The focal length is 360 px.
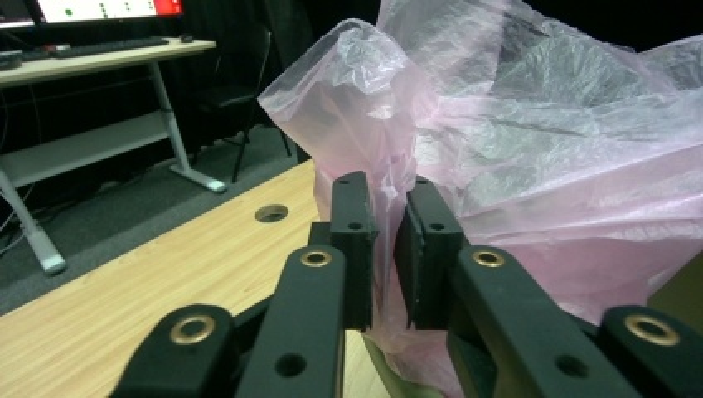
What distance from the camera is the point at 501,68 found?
18.4 centimetres

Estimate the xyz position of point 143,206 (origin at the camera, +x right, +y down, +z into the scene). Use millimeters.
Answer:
(-1065, 36, 1833)

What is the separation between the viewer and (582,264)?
12.0 centimetres

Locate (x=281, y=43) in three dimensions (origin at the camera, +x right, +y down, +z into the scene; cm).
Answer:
(-28.4, -62.8, 144.9)

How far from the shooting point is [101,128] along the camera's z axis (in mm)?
1743

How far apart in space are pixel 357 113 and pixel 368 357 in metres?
0.27

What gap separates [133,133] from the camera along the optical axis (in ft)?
6.09

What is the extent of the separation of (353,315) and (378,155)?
46 millimetres

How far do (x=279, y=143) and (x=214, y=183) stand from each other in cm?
63.8

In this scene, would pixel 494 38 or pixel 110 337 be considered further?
pixel 110 337

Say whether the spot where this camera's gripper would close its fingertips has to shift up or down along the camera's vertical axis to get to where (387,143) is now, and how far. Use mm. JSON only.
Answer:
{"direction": "up", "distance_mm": 23}

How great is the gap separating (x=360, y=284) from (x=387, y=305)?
2.1 centimetres

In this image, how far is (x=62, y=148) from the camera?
1.63 m

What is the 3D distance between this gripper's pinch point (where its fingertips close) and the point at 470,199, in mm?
35

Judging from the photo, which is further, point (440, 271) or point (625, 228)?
point (625, 228)

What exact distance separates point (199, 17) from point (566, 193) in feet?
7.94

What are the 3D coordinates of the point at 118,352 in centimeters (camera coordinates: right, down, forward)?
(-21.8, 14.3, 33.4)

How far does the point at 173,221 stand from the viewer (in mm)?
1704

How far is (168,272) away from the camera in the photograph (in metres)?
0.43

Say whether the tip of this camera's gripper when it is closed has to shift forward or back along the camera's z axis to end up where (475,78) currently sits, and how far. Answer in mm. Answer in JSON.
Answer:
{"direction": "forward", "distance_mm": 67}

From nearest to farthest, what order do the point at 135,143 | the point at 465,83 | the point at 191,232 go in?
the point at 465,83
the point at 191,232
the point at 135,143

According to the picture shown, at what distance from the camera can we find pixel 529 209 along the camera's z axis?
0.12 meters

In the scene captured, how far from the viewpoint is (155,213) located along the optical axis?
1778 millimetres

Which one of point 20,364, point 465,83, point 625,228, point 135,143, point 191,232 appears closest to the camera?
point 625,228

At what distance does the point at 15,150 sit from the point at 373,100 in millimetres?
2155

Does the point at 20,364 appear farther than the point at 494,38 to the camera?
Yes

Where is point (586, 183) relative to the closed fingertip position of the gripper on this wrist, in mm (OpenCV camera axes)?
(73, -13, 12)
